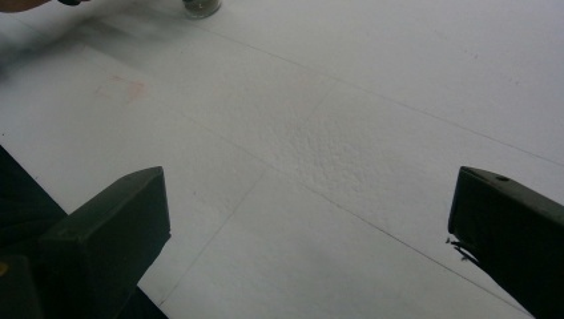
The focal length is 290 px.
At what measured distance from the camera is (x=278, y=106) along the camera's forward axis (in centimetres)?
22.9

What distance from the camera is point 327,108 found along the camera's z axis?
0.222 metres

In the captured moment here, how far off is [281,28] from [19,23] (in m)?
0.324

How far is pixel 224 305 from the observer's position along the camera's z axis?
16.4 cm

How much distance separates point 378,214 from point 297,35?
18.1cm

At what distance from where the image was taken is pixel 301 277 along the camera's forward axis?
16.6 centimetres

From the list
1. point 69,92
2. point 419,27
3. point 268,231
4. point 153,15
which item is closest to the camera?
point 268,231

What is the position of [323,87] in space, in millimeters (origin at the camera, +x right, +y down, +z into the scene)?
(34, -58, 233)

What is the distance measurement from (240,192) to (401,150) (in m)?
0.113

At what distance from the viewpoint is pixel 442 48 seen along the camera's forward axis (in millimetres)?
236

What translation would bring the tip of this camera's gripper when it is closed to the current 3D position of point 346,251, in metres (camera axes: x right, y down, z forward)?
(0.029, 0.048, 0.056)

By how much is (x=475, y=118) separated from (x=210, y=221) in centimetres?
19.4

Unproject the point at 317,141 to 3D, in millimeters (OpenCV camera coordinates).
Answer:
(26, -13, 208)

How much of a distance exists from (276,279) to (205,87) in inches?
6.67

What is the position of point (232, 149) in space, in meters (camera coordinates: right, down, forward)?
(-0.037, -0.007, 0.215)

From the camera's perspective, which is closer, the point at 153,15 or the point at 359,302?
the point at 359,302

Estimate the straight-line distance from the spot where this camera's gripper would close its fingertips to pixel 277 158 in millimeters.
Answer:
94

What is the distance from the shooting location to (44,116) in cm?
26.2

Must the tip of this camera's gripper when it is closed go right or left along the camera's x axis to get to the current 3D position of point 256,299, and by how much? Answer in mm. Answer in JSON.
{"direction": "left", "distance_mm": 23}

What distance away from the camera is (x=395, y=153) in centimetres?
19.5

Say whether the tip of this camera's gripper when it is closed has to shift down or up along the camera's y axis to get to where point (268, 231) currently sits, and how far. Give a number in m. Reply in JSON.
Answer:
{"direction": "down", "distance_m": 0.039}

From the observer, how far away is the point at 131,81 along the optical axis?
0.268 metres

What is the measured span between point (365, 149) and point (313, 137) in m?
0.037

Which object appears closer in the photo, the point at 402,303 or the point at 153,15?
the point at 402,303

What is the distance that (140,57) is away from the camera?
284 mm

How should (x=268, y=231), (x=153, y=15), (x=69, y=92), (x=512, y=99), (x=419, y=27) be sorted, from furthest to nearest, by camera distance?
(x=153, y=15)
(x=69, y=92)
(x=419, y=27)
(x=512, y=99)
(x=268, y=231)

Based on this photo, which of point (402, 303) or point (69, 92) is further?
point (69, 92)
